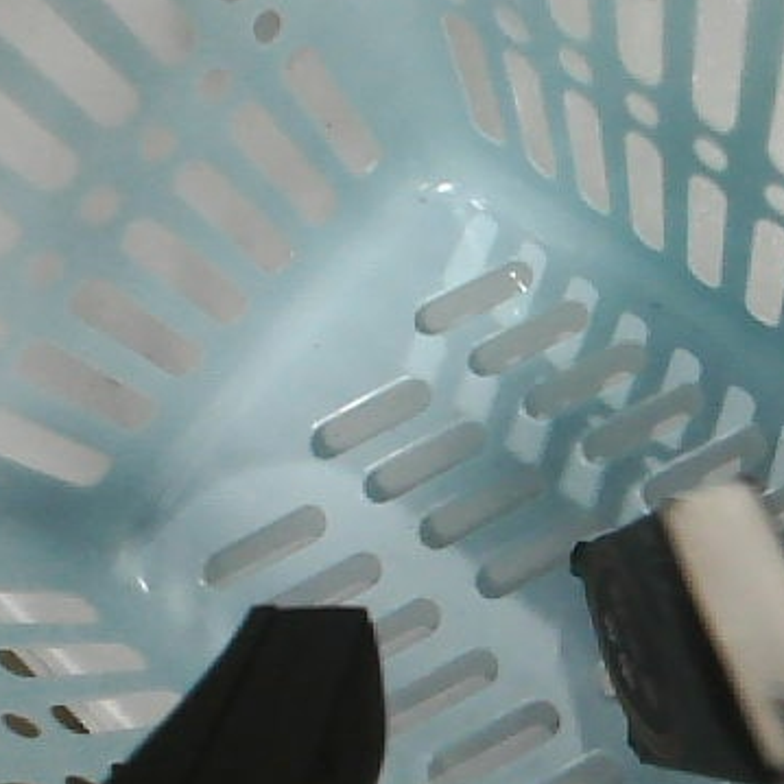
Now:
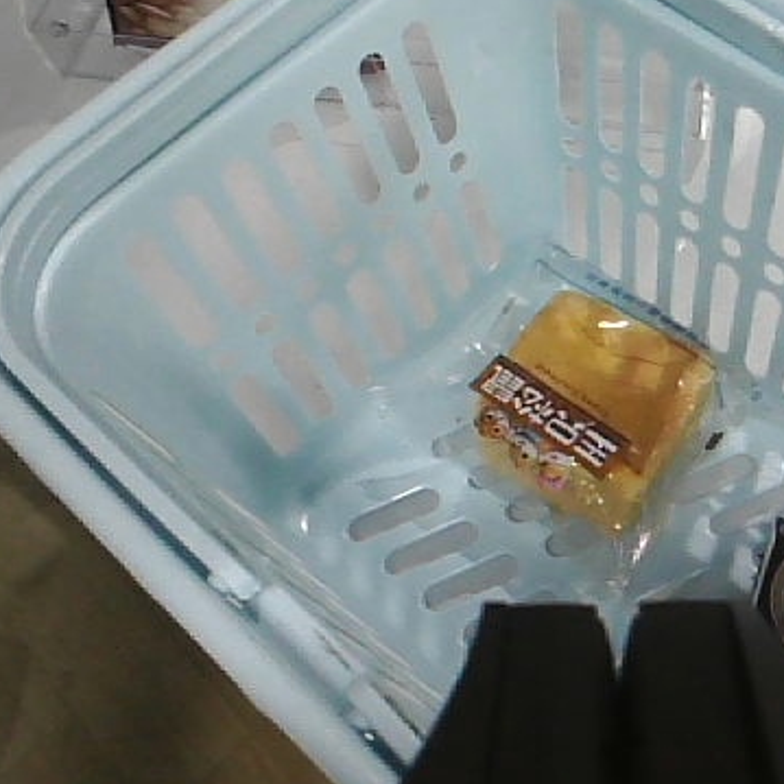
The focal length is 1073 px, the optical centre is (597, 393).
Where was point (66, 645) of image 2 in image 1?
hidden
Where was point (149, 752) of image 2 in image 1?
hidden
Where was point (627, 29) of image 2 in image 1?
out of view
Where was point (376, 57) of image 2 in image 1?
out of view
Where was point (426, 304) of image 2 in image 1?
[271, 241]
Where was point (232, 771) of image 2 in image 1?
hidden
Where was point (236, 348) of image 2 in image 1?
out of view
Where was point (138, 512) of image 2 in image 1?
out of view
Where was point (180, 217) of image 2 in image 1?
out of view
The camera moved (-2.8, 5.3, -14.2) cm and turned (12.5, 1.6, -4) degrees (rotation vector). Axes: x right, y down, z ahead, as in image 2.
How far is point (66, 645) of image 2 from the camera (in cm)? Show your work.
Match in image 1: hidden, so can't triangulate
Depth by eye ≈ 118.8 cm
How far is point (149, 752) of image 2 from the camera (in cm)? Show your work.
Match in image 1: hidden, so can't triangulate
Depth by eye ≈ 112.4 cm
